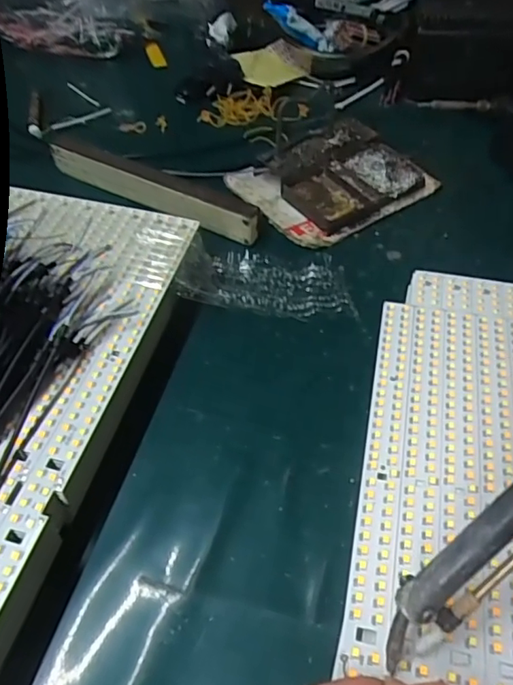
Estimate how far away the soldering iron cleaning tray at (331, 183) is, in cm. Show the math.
Endpoints: (224, 176), (440, 186)
Actual span ~ 18.6 cm
Span in the image = sqrt((440 - 224)**2 + (186 - 176)**2) = 216 px
Focal length ~ 540 px
Distance = focal length * actual span / span in the image = 540 * 18.6 / 216 = 46.5 cm
